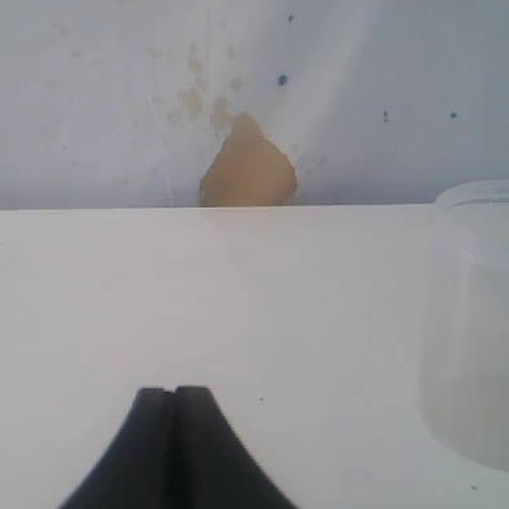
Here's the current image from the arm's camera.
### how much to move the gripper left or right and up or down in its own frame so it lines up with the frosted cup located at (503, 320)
right by 170 millimetres; down by 75 millimetres

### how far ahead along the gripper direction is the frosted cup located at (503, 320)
roughly 193 millimetres

